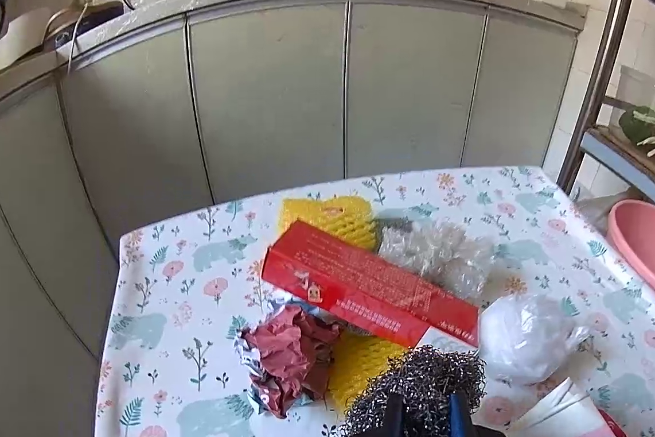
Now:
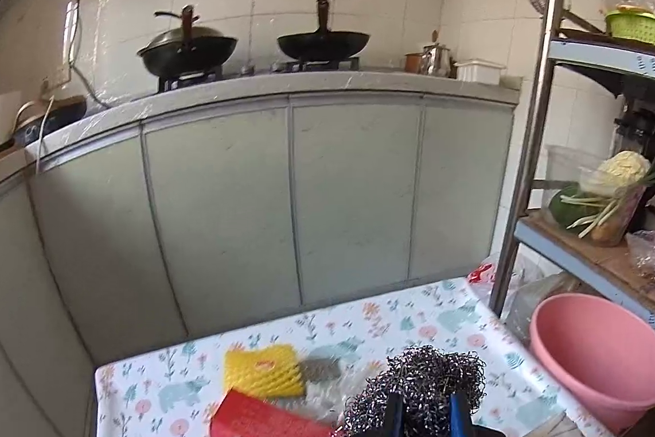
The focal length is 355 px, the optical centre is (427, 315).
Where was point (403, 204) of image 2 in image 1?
[459, 110]
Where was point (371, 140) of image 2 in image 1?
[432, 42]
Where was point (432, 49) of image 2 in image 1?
out of view
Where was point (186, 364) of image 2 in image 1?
[230, 222]
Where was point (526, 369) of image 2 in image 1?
[610, 259]
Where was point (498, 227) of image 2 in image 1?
[554, 143]
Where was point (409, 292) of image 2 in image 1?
[485, 170]
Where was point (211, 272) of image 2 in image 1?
[251, 165]
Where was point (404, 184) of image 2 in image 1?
[462, 90]
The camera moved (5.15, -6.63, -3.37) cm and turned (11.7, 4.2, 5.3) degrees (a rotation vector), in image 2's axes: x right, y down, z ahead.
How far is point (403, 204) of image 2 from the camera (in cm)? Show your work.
In image 1: (459, 110)
Lens distortion: too large to triangulate
Estimated depth ≈ 109.7 cm
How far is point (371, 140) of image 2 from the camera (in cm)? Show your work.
In image 1: (432, 42)
Lens distortion: too large to triangulate
Estimated depth ≈ 91.2 cm
